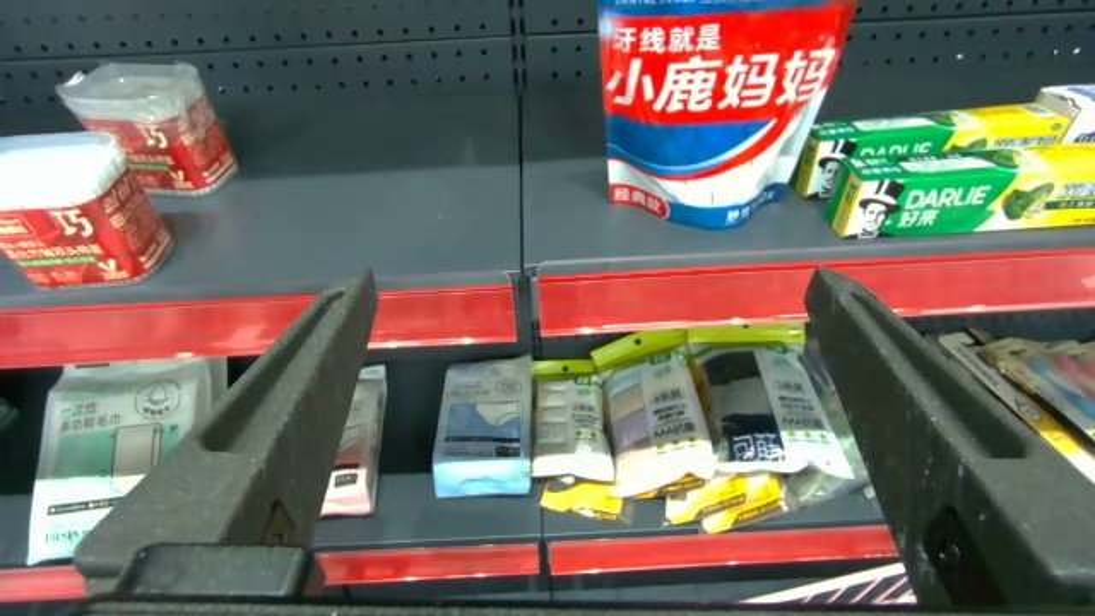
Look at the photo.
(1) Checking: how far is the wipes pack @ <481, 445> from my camera right now? Answer in a sentence.
Solution: The wipes pack @ <481, 445> sits 71.0 centimeters from the camera.
(2) Let me know whether the wipes pack @ <481, 445> exceeds 30 centimeters in width.
Solution: no
(3) Could you tell me how long the wipes pack @ <481, 445> is in the real world? Answer in a sentence.
Solution: In real life, the wipes pack @ <481, 445> is about 17.8 centimeters long.
